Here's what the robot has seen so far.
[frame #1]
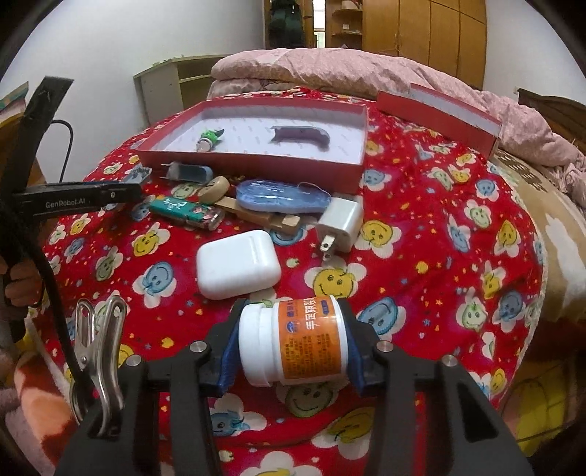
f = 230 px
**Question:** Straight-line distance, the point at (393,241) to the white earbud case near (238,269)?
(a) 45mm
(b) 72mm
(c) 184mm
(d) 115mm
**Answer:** (d) 115mm

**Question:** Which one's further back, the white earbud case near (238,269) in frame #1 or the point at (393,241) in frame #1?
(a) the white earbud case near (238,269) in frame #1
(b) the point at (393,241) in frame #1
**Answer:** (b) the point at (393,241) in frame #1

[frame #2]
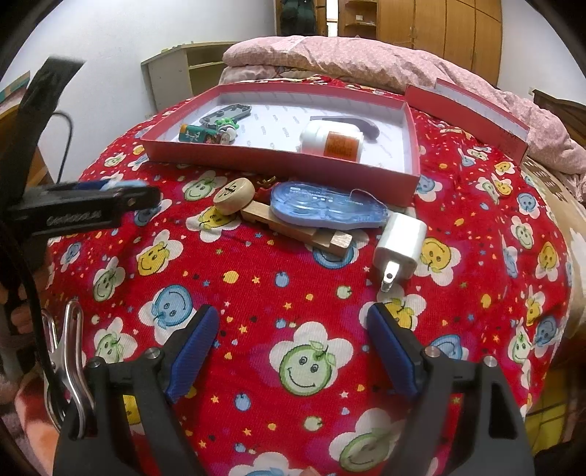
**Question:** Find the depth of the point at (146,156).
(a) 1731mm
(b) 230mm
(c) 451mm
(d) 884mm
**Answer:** (b) 230mm

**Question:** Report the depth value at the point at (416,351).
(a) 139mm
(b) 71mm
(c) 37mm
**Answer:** (b) 71mm

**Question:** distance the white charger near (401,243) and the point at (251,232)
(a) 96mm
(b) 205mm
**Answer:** (a) 96mm

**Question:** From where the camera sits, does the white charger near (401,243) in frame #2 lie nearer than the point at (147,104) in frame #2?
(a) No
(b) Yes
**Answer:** (b) Yes

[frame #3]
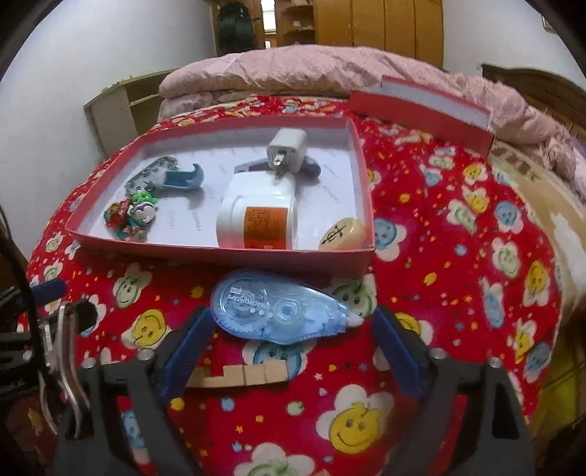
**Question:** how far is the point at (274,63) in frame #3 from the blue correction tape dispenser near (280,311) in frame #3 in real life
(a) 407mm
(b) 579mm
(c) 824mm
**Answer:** (c) 824mm

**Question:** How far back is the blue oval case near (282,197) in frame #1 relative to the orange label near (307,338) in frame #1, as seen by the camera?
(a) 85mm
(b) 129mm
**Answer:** (a) 85mm

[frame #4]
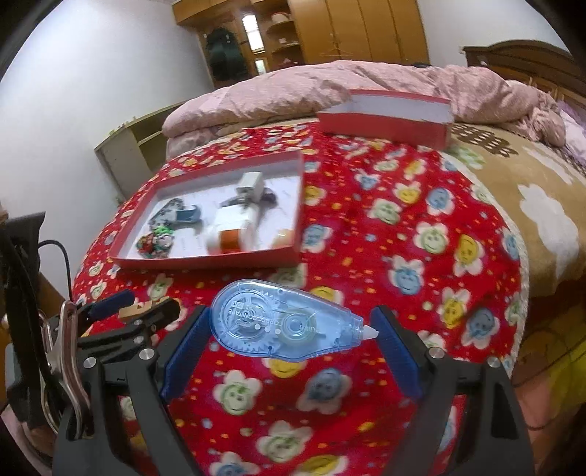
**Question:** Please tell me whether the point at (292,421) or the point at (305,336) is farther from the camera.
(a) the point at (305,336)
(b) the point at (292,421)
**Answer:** (b) the point at (292,421)

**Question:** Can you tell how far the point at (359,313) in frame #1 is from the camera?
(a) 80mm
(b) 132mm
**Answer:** (b) 132mm

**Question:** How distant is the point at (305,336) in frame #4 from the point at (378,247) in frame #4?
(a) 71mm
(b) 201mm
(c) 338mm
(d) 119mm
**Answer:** (d) 119mm

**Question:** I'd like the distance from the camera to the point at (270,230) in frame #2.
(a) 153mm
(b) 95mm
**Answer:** (a) 153mm

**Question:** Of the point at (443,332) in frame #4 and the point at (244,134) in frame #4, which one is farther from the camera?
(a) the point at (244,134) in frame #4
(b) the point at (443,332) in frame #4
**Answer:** (a) the point at (244,134) in frame #4

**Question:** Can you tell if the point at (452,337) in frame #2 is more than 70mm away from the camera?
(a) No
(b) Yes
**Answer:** (b) Yes

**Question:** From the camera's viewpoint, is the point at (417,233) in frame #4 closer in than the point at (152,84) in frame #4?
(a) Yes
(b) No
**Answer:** (a) Yes

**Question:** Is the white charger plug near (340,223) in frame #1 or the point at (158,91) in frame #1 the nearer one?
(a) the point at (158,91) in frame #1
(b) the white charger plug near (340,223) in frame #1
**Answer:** (b) the white charger plug near (340,223) in frame #1

